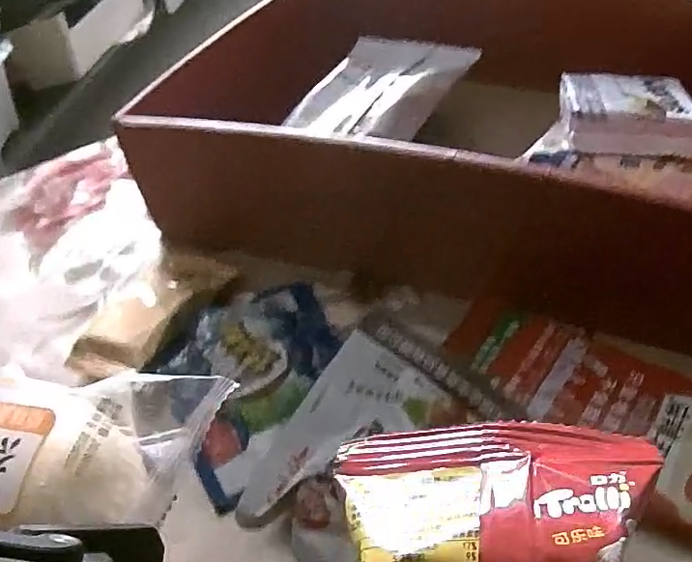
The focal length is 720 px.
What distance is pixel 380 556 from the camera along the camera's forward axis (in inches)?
4.72

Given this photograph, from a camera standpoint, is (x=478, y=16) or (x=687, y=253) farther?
(x=478, y=16)

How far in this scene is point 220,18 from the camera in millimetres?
1362

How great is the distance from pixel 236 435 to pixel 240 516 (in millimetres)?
29

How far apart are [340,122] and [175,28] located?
1.185 metres

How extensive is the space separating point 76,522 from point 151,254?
0.198 meters

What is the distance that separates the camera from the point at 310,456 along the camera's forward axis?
223mm

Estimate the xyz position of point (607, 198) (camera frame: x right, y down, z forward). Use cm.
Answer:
(7.8, -2.7, 21.0)

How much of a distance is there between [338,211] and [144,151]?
9.8cm

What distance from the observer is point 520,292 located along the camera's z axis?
258 mm

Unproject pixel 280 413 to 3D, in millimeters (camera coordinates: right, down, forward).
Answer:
(-22, 44, 239)

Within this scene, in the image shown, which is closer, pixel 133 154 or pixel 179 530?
pixel 179 530

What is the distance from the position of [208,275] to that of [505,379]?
0.135 metres

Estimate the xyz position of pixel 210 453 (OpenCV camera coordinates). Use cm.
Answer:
(-4.8, 5.7, 24.1)

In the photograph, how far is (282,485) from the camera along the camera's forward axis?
0.727 ft

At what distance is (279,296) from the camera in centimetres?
28.8

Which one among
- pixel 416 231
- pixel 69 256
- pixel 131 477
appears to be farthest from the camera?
pixel 69 256

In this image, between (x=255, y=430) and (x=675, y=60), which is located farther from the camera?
(x=675, y=60)

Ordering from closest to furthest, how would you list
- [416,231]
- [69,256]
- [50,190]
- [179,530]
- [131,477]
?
[131,477] → [179,530] → [416,231] → [69,256] → [50,190]

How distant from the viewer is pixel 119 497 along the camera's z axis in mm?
163

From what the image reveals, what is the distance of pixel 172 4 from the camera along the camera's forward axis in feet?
3.767

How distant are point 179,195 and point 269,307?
0.076 meters

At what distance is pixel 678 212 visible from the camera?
0.655 ft
